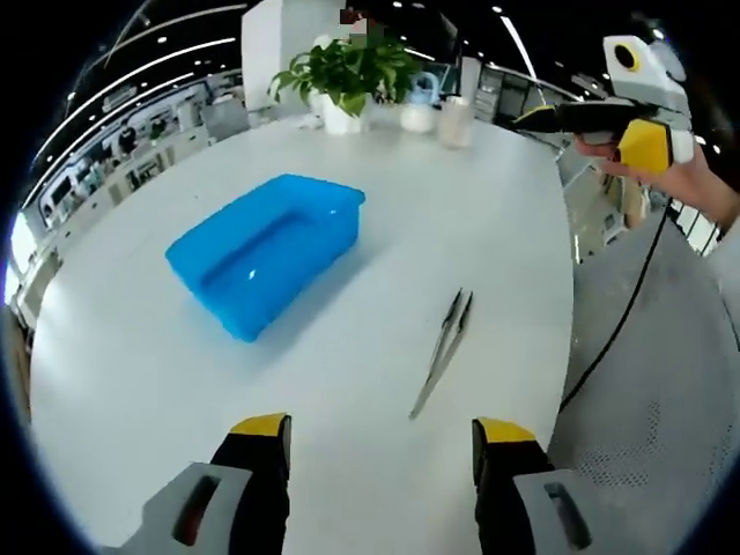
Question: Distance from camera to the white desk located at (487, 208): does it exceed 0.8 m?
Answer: nope

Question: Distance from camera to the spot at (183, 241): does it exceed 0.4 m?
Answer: nope

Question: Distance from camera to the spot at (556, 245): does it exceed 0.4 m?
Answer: nope

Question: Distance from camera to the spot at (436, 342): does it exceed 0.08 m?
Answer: yep

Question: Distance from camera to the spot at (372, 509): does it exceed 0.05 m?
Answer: yep

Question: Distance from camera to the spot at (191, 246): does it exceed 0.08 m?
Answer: yep

